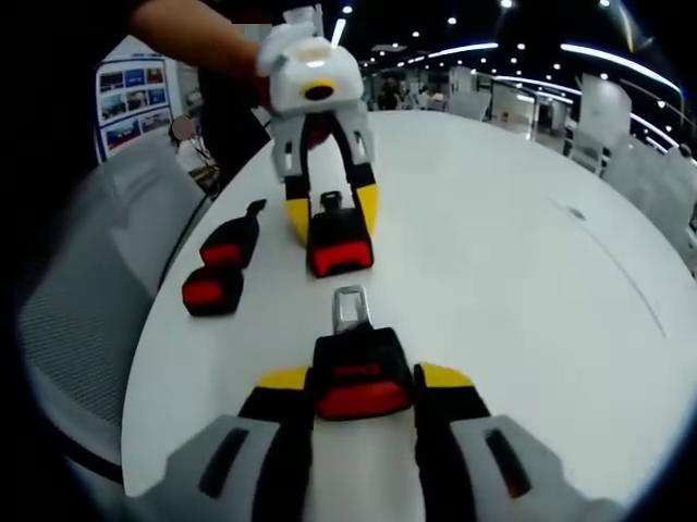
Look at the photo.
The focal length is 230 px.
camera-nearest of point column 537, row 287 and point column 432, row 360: Point column 432, row 360.
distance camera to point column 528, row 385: 10.2 centimetres.
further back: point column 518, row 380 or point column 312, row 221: Point column 312, row 221.
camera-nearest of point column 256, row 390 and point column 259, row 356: Point column 256, row 390.
